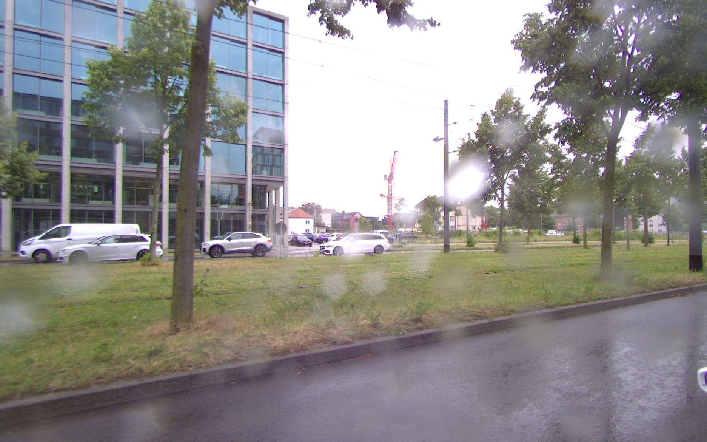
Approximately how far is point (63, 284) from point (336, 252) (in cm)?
1212

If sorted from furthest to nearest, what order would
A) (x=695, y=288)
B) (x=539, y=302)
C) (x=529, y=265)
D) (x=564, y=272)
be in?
(x=529, y=265) > (x=564, y=272) > (x=695, y=288) > (x=539, y=302)

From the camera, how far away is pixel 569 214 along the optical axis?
163ft

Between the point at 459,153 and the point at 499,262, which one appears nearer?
the point at 499,262

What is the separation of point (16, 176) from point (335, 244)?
62.4 feet

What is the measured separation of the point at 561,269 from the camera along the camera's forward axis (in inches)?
468

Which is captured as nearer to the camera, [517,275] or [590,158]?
[517,275]

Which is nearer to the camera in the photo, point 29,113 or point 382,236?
point 382,236

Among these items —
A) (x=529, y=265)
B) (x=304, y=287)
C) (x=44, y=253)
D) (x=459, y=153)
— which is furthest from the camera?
(x=459, y=153)

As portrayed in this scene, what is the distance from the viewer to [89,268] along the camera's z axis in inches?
506

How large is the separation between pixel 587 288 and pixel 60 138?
38495 mm

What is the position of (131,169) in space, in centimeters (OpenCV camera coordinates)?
(-2024, -456, 3409)

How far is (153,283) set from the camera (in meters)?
8.91

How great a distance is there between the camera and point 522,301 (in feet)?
20.8

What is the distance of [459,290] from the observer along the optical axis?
8106 mm

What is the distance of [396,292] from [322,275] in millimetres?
2938

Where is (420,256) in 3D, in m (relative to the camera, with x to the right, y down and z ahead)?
(3.15, 1.60, 17.35)

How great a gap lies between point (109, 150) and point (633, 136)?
1920 inches

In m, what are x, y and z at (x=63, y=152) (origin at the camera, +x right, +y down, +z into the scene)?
(-24.45, -5.56, 31.48)

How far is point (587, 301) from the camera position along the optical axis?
6.72 meters

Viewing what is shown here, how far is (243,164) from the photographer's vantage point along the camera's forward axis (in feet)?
128

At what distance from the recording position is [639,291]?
7.76 m

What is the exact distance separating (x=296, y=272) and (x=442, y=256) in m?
8.77
